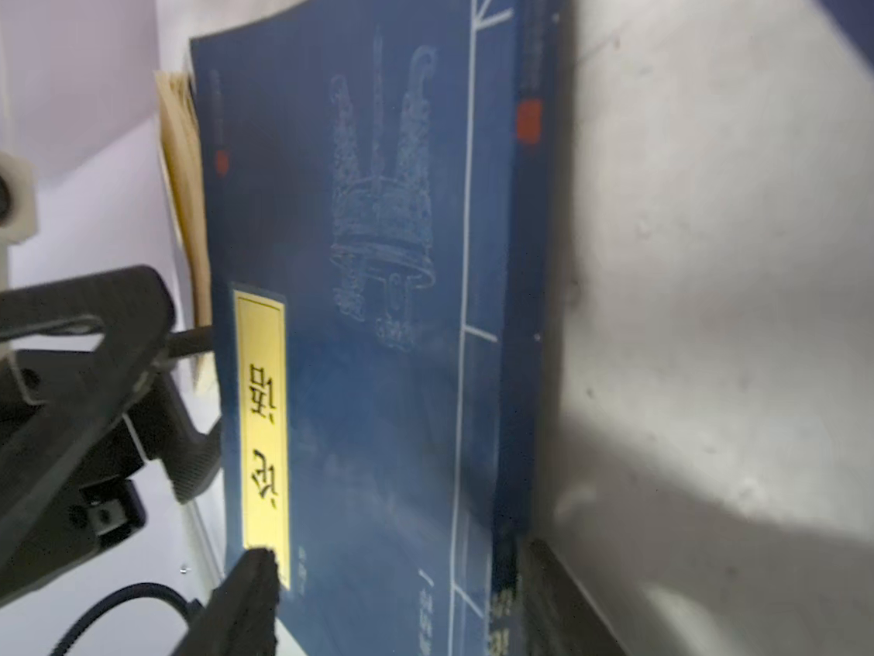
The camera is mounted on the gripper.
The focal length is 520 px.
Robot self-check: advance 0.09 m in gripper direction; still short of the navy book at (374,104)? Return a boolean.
False
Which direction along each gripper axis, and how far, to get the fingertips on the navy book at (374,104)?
0.001 m to the left, 0.068 m up, 0.051 m forward
